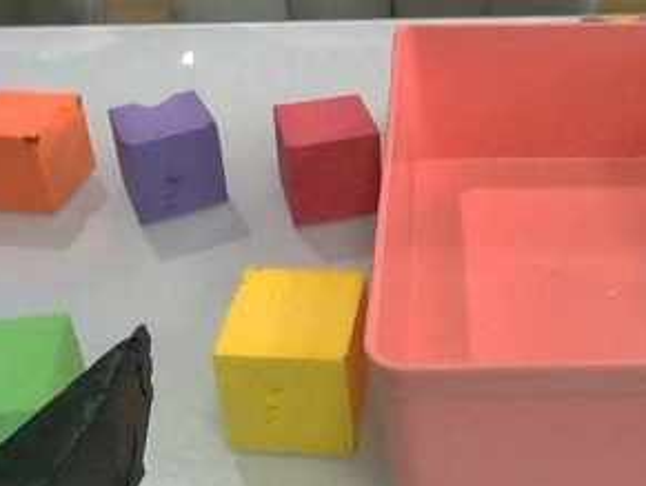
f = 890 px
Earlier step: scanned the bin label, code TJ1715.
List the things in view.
Five colored blocks, pink bin, dark gripper finger
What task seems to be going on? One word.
Sorting
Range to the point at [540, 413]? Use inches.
13.1
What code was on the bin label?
TJ1715
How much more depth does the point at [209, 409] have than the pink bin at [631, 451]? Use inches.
4.7
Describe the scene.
Several colored blocks sit on a pale, shiny surface beside an empty pink bin. The blocks are orange, purple, red, yellow and green. A dark gripper finger reaches in from the lower left, next to the green block.
